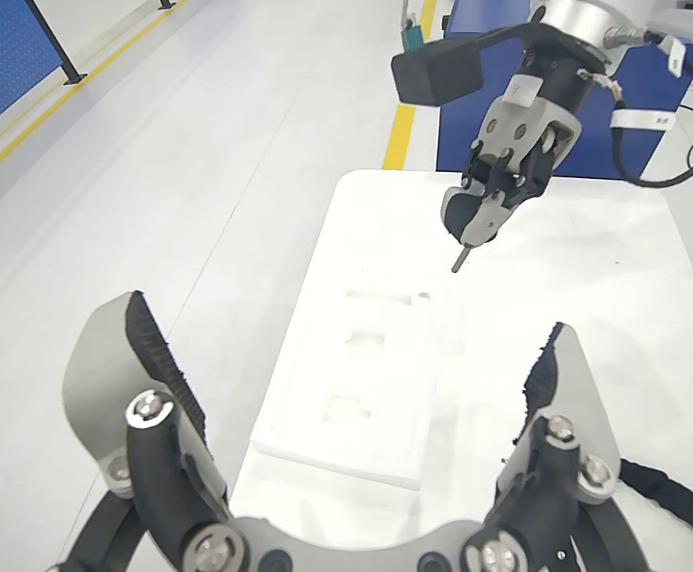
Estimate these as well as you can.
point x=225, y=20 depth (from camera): 3.241 metres
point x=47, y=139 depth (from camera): 2.376 metres
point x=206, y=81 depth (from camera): 2.538 metres
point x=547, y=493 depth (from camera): 0.070 metres
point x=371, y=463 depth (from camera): 0.397 metres
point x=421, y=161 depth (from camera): 1.753 metres
